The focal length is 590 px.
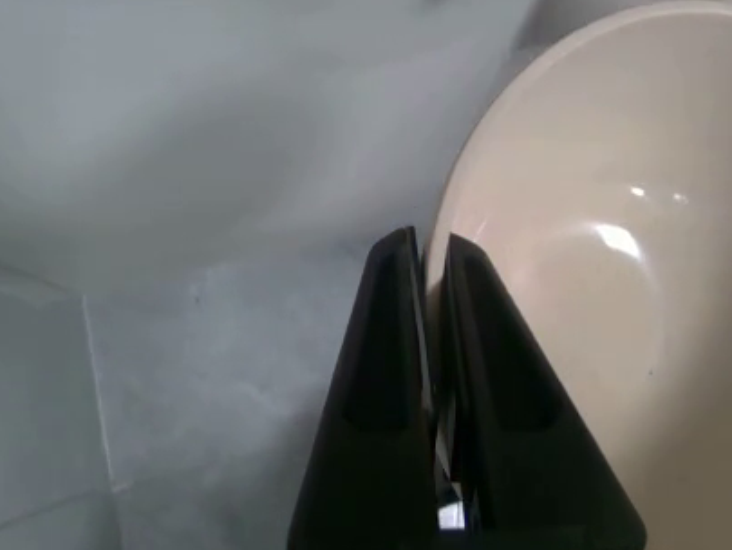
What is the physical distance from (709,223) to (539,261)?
0.06m

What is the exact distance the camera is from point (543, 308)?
18.4 cm

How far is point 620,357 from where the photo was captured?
0.619ft

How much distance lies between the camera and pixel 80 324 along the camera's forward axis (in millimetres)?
708

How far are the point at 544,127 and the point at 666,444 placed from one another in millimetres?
107

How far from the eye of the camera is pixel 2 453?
0.51 meters

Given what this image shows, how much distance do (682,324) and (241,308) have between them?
0.62m

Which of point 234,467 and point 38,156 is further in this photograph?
point 234,467

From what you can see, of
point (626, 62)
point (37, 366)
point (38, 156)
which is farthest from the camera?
point (37, 366)

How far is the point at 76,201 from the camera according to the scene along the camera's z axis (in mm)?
422

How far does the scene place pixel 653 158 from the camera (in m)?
0.18

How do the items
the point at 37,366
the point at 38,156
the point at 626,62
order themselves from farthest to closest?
1. the point at 37,366
2. the point at 38,156
3. the point at 626,62

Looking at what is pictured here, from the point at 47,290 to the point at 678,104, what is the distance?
58.3 centimetres

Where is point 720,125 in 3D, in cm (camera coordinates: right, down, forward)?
(10.3, -4.3, 16.7)

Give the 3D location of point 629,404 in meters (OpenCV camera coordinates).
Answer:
(0.086, 0.042, 0.187)

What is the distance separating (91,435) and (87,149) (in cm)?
43.3

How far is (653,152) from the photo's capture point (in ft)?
0.58

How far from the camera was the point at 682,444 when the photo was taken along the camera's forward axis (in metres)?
0.18

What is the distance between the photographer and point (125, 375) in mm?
723

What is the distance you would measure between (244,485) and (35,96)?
1.763ft

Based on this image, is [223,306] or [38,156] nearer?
[38,156]

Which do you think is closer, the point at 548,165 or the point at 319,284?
the point at 548,165

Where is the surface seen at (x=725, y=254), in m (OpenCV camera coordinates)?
(0.115, -0.007, 0.184)
